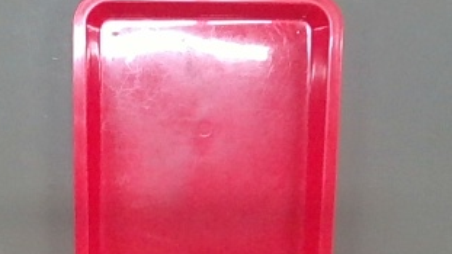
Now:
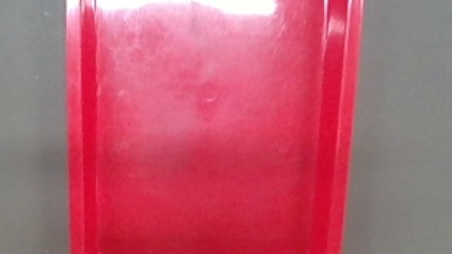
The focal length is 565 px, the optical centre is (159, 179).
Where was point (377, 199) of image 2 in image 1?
[363, 227]
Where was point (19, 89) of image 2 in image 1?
[29, 127]
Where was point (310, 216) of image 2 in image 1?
[300, 244]
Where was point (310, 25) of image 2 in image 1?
[295, 67]
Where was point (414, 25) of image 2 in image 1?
[391, 66]
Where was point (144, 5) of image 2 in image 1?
[144, 50]
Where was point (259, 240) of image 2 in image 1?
out of view
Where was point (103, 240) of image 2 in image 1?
out of view
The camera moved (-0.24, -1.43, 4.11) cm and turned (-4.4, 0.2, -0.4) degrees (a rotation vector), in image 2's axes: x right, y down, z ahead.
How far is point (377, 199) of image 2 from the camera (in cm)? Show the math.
Match in image 1: (363, 227)
Lens distortion: small
Without the rotation = (363, 227) rotated by (4.4, -0.2, 0.4) degrees = (360, 185)
Shift in x = 360 - 377 = -17 px
Pixels from centre = 360 - 159 = 201 px
Depth = (focal length × move right - pixels from centre × move ahead) / shift = (565 × (-0.24) - 201 × 4.11) / (-17) = (-135.6 - 826.11) / (-17) = -961.71 / (-17) = 56.6 cm
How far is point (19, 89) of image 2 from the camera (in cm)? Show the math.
Match in image 1: (29, 127)
Lens distortion: small
Without the rotation = (29, 127) rotated by (4.4, -0.2, 0.4) degrees = (26, 82)
Shift in x = 26 - 19 = 7 px, too small to triangulate
Depth ≈ 54.5 cm
